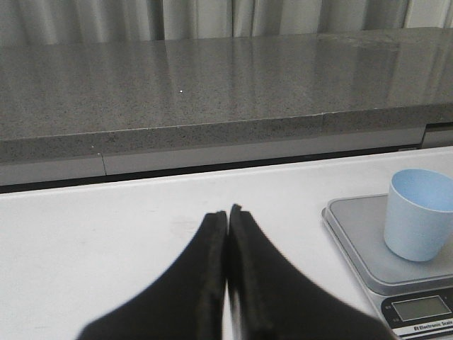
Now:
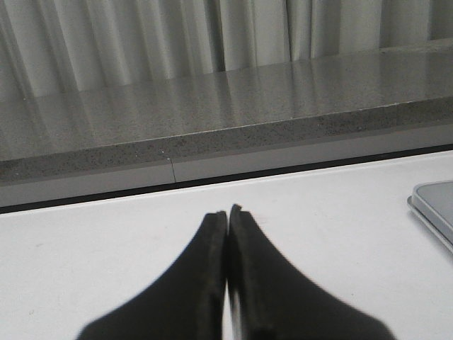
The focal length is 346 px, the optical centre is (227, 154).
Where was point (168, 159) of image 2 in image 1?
[99, 154]
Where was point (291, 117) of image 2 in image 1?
[227, 119]
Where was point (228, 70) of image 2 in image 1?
[167, 39]
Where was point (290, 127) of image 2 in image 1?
[225, 129]
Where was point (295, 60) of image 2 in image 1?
[237, 37]
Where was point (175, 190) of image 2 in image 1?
[104, 184]
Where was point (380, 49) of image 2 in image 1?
[318, 34]
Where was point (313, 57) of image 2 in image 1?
[254, 35]
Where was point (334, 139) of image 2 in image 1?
[265, 142]
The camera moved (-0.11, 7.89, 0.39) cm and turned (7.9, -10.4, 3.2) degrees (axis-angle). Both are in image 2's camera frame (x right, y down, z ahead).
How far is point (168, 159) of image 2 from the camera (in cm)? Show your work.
In image 1: (99, 154)
Lens distortion: small
With the camera's turn undone = (99, 154) rotated by (-7.9, 10.4, -3.2) degrees = (167, 206)
Parallax in y = 206 - 159 = 47 px
Pixels from centre = 206 - 154 = 52 px
Depth = (focal length · move down - pixels from centre · move ahead) / parallax = (346 · 7.89 - 52 · 0.39) / 47 = (2729.94 - 20.28) / 47 = 2709.66 / 47 = 57.7 cm
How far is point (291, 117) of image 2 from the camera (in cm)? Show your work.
In image 1: (227, 119)
Lens distortion: small
With the camera's turn undone = (227, 119) rotated by (-7.9, 10.4, -3.2) degrees = (290, 165)
Parallax in y = 165 - 117 = 48 px
Pixels from centre = 165 - 154 = 11 px
Depth = (focal length · move down - pixels from centre · move ahead) / parallax = (346 · 7.89 - 11 · 0.39) / 48 = (2729.94 - 4.29) / 48 = 2725.65 / 48 = 56.8 cm
